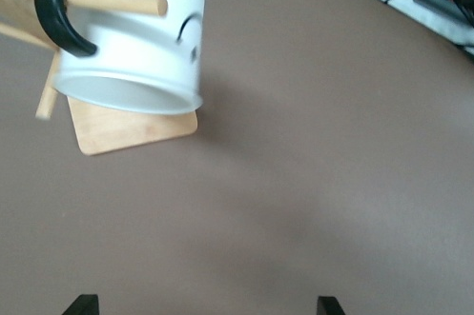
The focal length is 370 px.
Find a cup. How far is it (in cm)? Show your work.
Pixel: (131, 62)
Edge pixels: (45, 29), (201, 29)
Apparent span = 201 - 45 = 156 px
True span ≈ 9.0 cm
Depth = focal length · true span / apparent span = 370 · 9.0 / 156 = 21.3 cm
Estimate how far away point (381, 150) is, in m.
0.52
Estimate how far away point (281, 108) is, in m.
0.51
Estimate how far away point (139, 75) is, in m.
0.20
